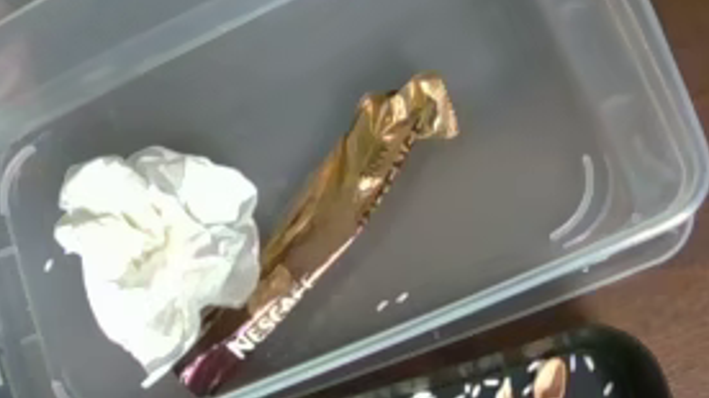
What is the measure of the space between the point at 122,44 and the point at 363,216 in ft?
0.489

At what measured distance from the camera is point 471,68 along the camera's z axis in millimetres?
379

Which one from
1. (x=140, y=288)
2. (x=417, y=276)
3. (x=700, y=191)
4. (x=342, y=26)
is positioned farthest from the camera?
(x=342, y=26)

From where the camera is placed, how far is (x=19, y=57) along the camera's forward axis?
37.1 cm

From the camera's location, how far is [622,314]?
351 millimetres

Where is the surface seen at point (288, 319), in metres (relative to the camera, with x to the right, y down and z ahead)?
(-0.030, 0.055, 0.377)

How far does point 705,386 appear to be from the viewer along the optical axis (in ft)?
1.115

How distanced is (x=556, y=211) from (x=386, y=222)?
2.88 inches

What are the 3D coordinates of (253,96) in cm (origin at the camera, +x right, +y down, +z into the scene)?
(-4.9, -4.9, 40.0)

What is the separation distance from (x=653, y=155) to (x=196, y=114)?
0.682ft

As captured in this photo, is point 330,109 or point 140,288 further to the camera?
point 330,109

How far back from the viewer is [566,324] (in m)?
0.354

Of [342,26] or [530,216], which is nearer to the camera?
[530,216]

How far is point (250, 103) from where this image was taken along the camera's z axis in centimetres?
39.9

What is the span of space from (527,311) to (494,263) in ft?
0.082

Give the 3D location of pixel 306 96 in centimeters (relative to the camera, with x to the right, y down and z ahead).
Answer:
(-2.3, -4.8, 39.4)

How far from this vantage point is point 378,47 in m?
0.390

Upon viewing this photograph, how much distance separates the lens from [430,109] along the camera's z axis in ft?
1.182

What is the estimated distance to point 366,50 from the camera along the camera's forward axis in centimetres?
39.1

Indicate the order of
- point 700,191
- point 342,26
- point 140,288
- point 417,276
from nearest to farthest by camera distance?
1. point 700,191
2. point 140,288
3. point 417,276
4. point 342,26

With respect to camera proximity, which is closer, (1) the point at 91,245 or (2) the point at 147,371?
(1) the point at 91,245

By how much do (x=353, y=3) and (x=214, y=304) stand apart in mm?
155

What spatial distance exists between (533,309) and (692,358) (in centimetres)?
6.6
